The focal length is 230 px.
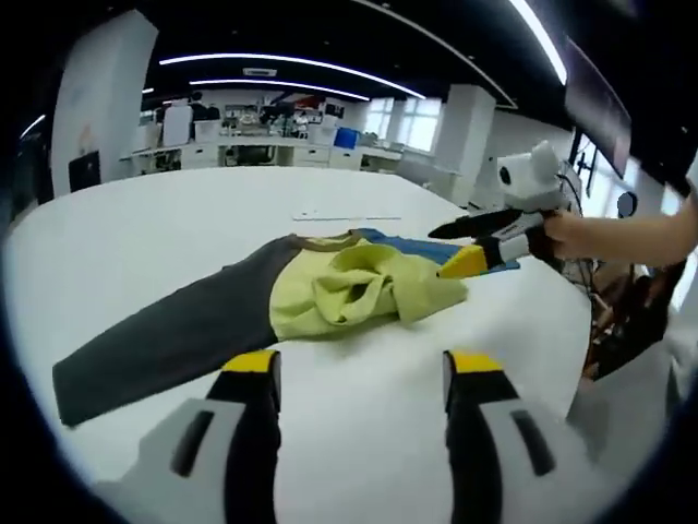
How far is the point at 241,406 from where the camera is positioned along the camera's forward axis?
0.199ft

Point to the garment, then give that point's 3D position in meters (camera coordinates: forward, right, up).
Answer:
[327, 289], at (0.260, -0.037, -0.037)

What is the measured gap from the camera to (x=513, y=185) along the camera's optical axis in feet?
0.683

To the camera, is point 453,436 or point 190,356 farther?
point 190,356

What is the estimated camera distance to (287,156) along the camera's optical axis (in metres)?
2.316

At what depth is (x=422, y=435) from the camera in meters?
0.153

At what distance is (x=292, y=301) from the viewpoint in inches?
10.21

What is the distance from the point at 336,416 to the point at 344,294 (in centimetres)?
14.0

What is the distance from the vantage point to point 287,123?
4.780m

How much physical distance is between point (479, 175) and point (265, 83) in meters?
6.078

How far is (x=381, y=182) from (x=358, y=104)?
6820mm

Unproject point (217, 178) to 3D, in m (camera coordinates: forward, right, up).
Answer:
(0.668, -0.503, 0.278)

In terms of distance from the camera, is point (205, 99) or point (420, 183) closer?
point (420, 183)

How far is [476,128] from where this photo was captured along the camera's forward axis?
3479mm

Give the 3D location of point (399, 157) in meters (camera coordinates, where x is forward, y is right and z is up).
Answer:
(3.029, 0.566, 1.412)

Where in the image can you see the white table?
[153, 218]

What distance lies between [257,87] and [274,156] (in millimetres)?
4059

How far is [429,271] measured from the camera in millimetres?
305

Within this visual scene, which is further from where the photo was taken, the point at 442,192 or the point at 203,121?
the point at 442,192

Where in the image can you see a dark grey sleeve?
[164,333]
